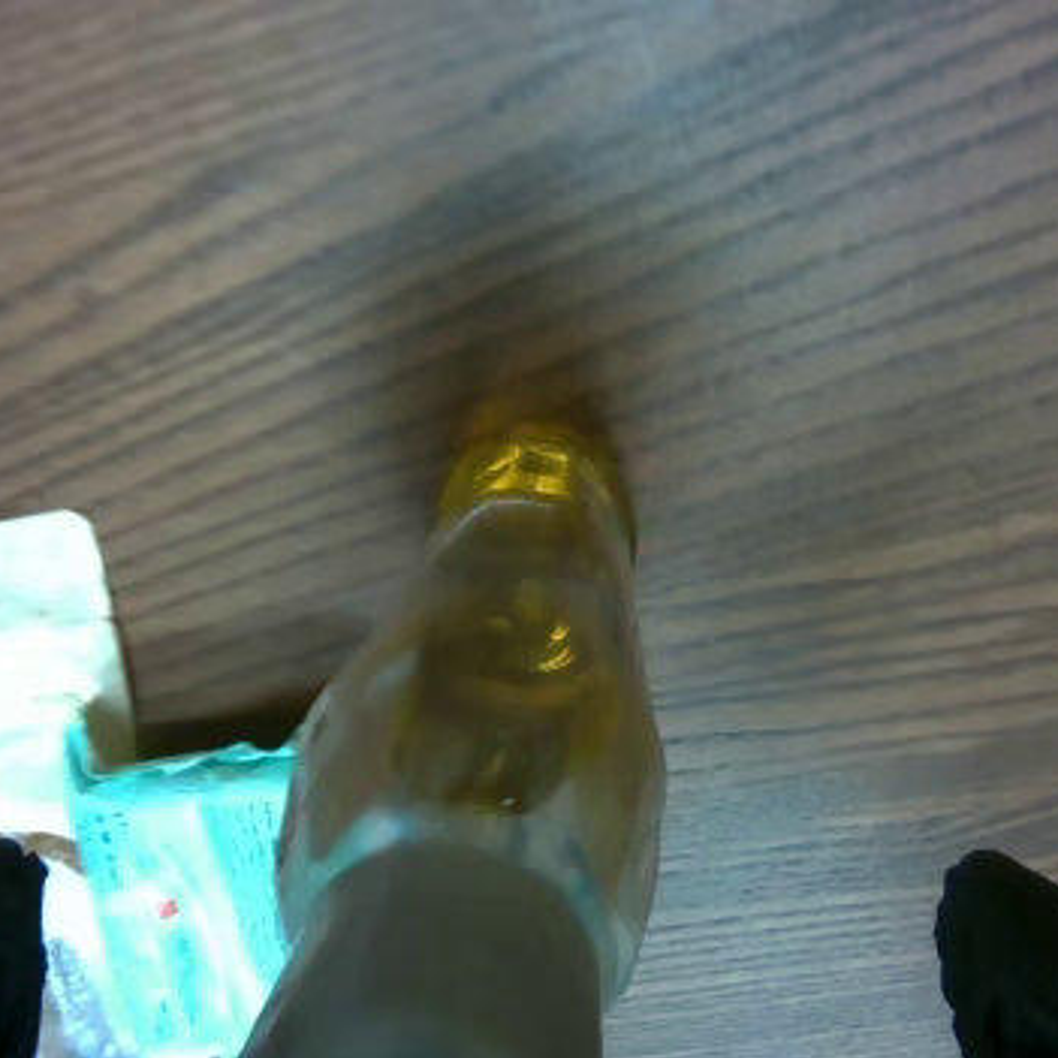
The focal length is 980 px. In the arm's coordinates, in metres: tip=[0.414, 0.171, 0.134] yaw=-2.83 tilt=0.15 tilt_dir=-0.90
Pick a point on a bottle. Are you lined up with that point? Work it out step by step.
Bottle: at (423, 890)
Going straight down, the gripper lands at: (510, 896)
Error right in the picture ≈ -0.007 m
Error up in the picture ≈ 0.007 m
Picture right, in the arm's axes = (cos(yaw), sin(yaw)) = (cos(-2.83), sin(-2.83)) = (-0.952, -0.307)
Picture up, in the arm's axes = (-sin(yaw), cos(yaw)) = (0.307, -0.952)
Move = error right * picture right + error up * picture up = -0.007 * (-0.952, -0.307) + 0.007 * (0.307, -0.952) = (0.009, -0.005) m
Target = tip + move = (0.414, 0.171) + (0.009, -0.005) = (0.423, 0.166) m
Length of the move = sqrt(0.009^2 + (-0.005)^2) = 0.010 m
Lined up (within 0.02 m)? 0.010 < 0.02, so yes
